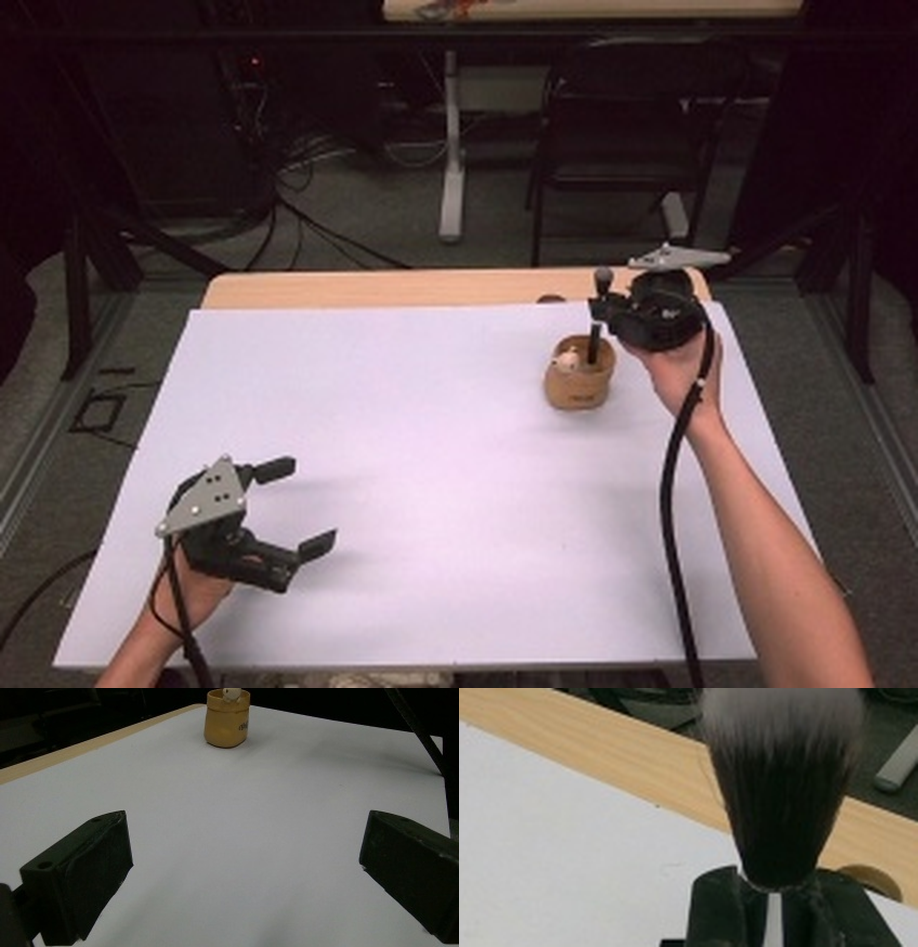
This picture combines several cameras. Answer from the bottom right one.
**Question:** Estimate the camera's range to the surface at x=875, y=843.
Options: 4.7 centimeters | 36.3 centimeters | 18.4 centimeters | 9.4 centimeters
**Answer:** 36.3 centimeters

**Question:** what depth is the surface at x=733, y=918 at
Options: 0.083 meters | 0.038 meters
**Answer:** 0.083 meters

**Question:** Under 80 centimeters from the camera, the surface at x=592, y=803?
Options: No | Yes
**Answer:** Yes

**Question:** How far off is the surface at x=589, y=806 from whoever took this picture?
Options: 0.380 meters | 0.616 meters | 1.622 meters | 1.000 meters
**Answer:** 0.380 meters

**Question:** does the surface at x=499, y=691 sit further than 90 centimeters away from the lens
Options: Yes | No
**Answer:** No

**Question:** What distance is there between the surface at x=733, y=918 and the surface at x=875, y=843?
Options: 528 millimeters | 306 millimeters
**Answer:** 306 millimeters

